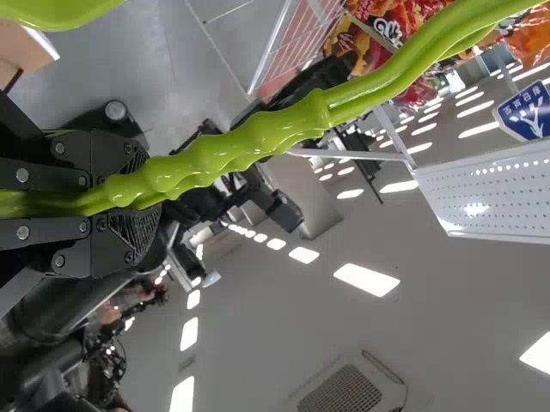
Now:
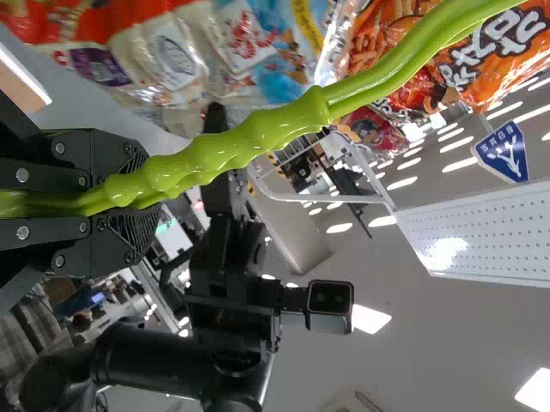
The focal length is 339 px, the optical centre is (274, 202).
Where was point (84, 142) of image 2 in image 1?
on the gripper
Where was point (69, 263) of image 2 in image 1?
on the gripper
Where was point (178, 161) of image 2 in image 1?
moved
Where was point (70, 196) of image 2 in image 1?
on the gripper
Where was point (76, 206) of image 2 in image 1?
on the gripper
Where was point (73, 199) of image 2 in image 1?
on the gripper
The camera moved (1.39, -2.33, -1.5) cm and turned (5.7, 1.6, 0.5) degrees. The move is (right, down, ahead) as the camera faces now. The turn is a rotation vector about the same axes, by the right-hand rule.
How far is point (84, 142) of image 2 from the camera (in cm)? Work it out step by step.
Same point in image 1: it moves with the camera, so can't triangulate
Depth by eye ≈ 13.7 cm
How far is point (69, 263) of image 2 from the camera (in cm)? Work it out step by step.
Same point in image 1: it moves with the camera, so can't triangulate
Depth by eye ≈ 12.8 cm
